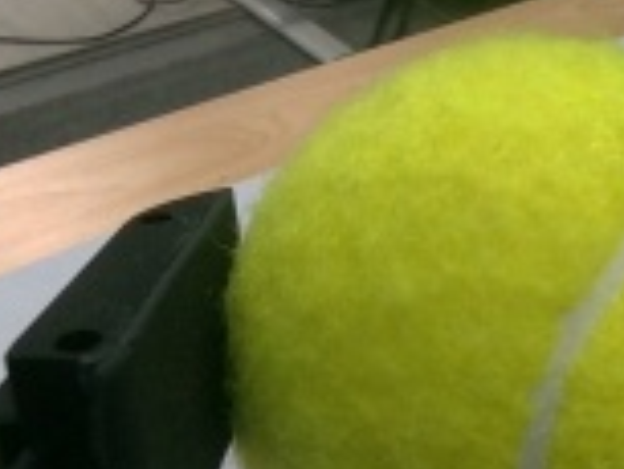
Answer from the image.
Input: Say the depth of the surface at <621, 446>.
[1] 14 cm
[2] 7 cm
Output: [2] 7 cm
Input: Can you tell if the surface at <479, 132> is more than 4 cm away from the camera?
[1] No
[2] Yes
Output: [2] Yes
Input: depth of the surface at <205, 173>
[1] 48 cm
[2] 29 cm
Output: [1] 48 cm
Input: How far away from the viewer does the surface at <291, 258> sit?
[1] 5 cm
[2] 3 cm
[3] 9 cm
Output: [3] 9 cm
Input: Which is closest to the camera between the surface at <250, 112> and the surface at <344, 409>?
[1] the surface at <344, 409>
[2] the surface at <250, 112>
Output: [1] the surface at <344, 409>
